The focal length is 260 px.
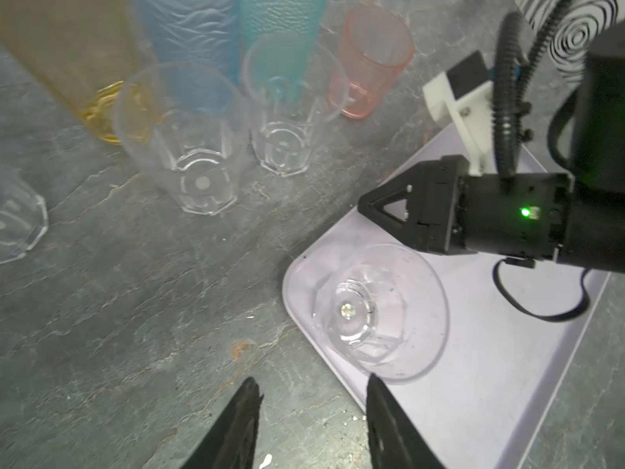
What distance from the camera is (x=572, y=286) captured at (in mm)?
324

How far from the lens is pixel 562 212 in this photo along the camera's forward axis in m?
0.158

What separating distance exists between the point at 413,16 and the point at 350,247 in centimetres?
37.6

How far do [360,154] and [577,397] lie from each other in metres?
0.350

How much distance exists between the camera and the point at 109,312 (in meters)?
0.213

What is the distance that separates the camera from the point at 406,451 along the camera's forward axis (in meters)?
0.060

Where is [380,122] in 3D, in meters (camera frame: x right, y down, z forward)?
(0.087, -0.133, 0.336)

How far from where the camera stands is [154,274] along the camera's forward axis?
228mm

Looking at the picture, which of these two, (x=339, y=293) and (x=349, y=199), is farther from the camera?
(x=349, y=199)

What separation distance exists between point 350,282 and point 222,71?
219 mm

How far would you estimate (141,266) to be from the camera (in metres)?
0.227

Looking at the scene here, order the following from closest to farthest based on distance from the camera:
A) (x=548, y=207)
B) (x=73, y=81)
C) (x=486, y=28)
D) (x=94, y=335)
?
(x=548, y=207), (x=73, y=81), (x=94, y=335), (x=486, y=28)

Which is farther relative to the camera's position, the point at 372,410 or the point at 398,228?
the point at 398,228

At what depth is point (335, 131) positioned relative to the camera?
12.44 inches

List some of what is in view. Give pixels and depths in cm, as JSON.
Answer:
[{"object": "lilac tray", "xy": [489, 365], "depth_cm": 27.2}]

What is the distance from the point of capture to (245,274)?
0.802 feet

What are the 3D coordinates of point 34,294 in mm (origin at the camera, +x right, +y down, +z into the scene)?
(-216, 43, 205)

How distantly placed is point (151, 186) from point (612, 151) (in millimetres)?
316
